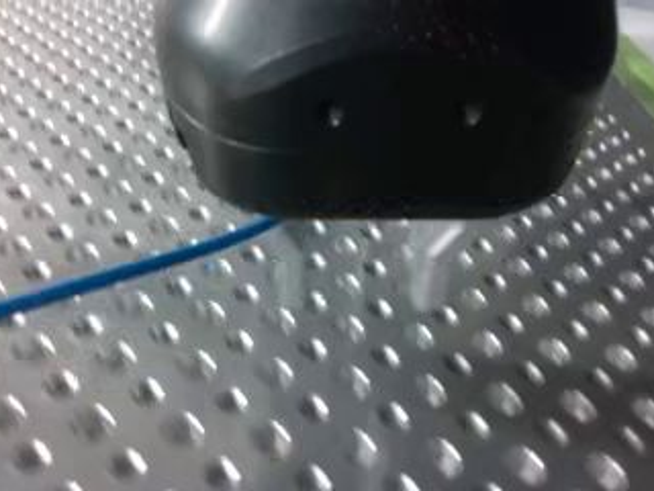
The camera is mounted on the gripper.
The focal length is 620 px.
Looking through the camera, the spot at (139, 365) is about 15.5 centimetres away.
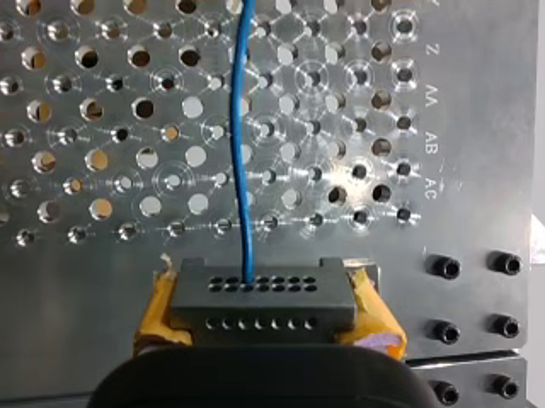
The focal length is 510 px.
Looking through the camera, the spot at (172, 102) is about 20.9 centimetres away.
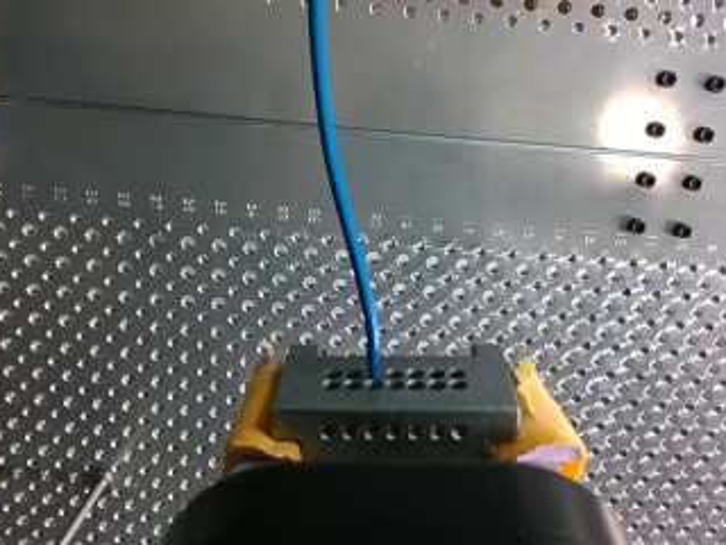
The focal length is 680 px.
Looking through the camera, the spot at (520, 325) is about 45.9 centimetres away.
